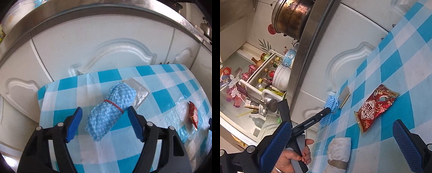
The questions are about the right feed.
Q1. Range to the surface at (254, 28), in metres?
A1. 1.016 metres.

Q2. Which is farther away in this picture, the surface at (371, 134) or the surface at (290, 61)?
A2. The surface at (290, 61).

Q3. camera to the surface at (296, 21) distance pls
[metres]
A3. 0.513 metres.

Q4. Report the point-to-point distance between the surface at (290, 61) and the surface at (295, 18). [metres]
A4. 0.272 metres.

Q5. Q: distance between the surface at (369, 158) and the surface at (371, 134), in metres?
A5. 0.040 metres.

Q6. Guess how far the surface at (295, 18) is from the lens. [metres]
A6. 0.503 metres.

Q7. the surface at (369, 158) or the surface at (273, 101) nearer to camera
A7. The surface at (369, 158).

